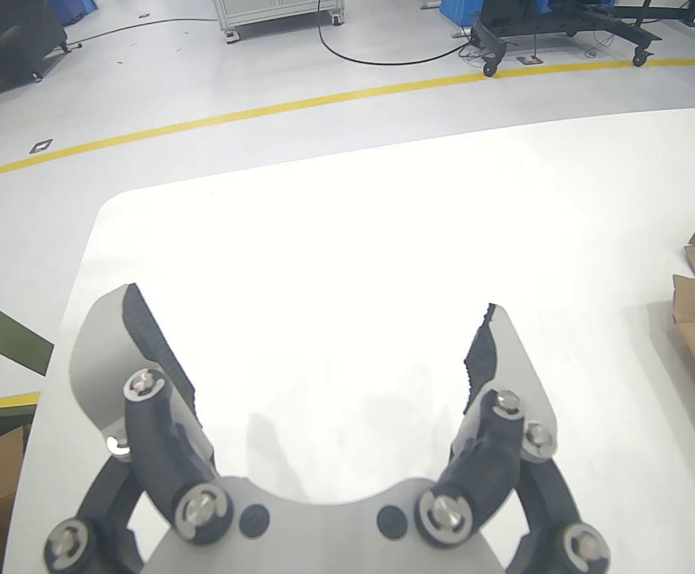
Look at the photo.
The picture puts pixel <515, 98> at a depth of 1.695 meters.
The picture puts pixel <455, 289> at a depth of 0.260 meters.
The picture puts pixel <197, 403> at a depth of 0.208 meters.
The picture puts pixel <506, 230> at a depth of 0.294 meters.
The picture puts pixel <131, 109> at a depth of 1.920 meters.
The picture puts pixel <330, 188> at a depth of 0.330 meters.
